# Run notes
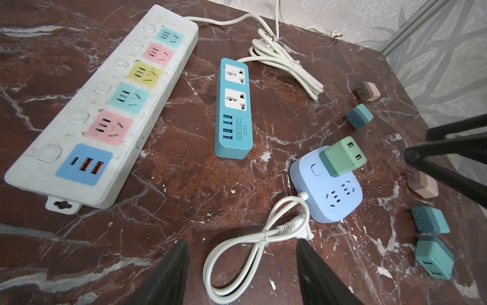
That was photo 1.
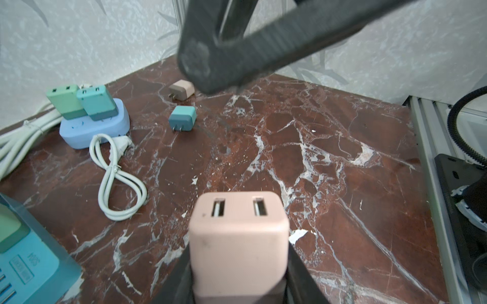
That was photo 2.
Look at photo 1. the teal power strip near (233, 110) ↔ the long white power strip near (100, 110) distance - 15.9 cm
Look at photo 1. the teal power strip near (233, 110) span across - 5.3 cm
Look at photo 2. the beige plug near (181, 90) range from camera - 39.2 cm
